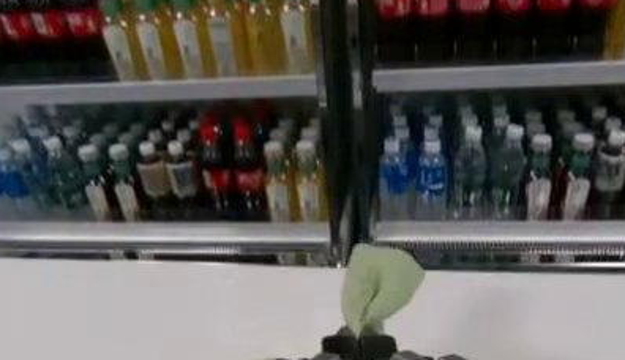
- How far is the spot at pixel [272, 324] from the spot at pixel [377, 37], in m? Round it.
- approx. 0.77 m
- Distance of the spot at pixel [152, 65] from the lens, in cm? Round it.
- approx. 111 cm
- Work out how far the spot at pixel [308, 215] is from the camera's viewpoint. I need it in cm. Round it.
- approx. 117 cm
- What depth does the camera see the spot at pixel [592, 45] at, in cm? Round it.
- approx. 96 cm
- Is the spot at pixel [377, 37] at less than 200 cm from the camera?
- yes
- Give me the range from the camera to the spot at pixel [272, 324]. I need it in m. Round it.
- approx. 0.34 m
